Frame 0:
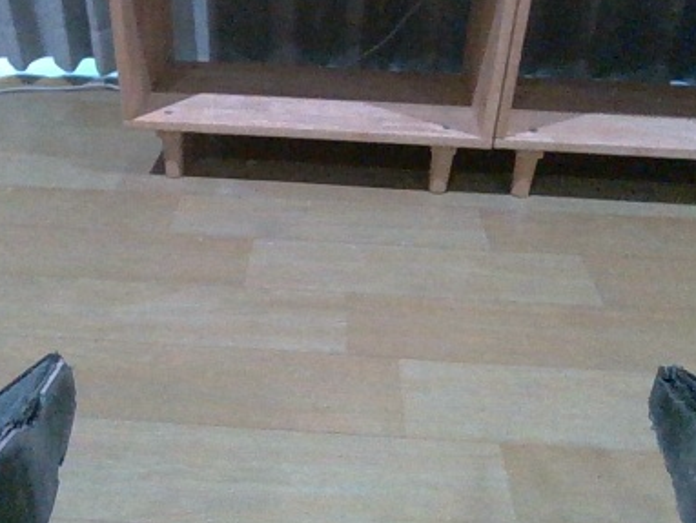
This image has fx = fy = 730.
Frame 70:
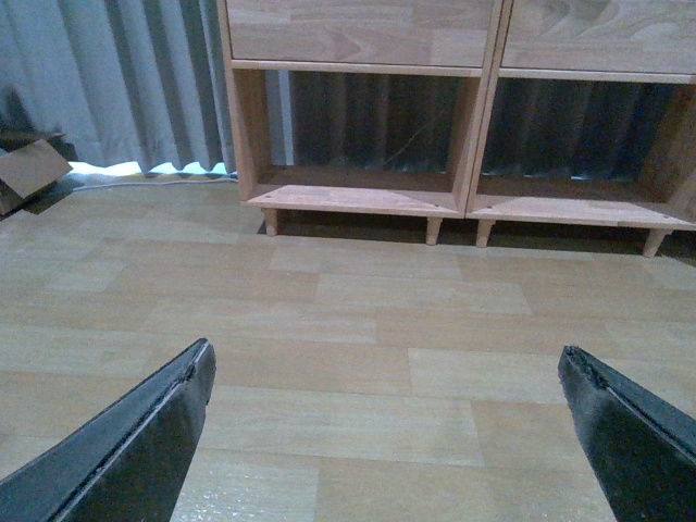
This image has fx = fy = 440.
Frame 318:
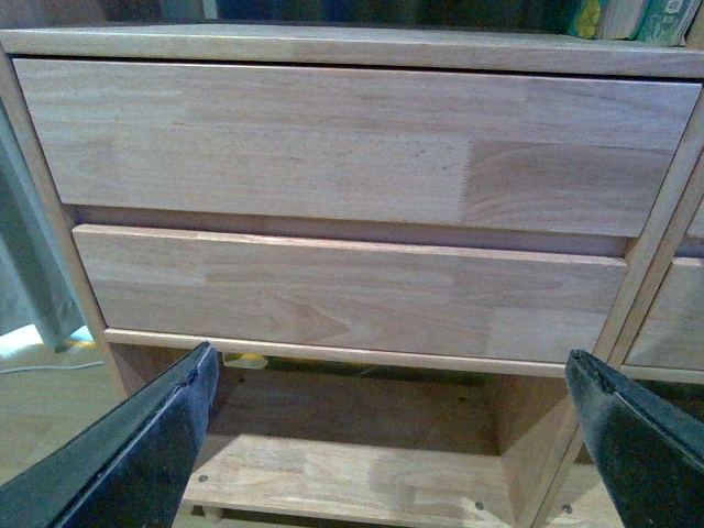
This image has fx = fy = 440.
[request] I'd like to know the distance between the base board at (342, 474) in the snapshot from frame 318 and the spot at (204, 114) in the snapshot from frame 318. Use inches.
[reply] 23.9 in
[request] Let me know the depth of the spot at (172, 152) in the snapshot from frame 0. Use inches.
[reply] 47.8 in
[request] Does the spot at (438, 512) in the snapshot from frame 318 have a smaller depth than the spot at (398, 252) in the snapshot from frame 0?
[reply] yep
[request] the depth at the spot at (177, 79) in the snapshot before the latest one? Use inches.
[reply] 55.1 in
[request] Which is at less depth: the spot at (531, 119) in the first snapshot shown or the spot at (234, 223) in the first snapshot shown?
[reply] the spot at (234, 223) in the first snapshot shown
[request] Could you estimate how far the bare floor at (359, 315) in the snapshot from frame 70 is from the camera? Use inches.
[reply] 37.3 in
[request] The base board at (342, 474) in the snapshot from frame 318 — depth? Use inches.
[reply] 28.7 in
